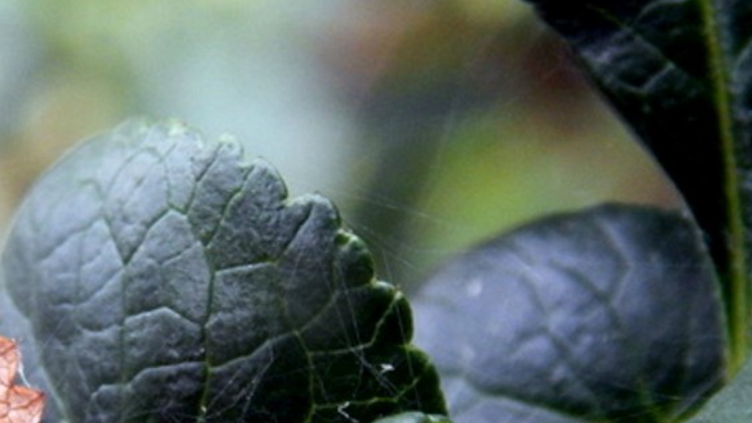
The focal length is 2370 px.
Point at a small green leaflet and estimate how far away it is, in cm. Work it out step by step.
Pixel: (191, 325)
Edge pixels: (0, 271), (439, 396)
Size in pixels = sqrt((439 - 0)**2 + (396 - 271)**2) = 456 px
Actual size ~ 2.0 cm
Depth = focal length * actual size / size in pixels = 2370 * 2.0 / 456 = 10.4 cm
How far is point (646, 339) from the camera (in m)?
0.120
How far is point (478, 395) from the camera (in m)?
0.119
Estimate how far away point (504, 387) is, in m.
0.119
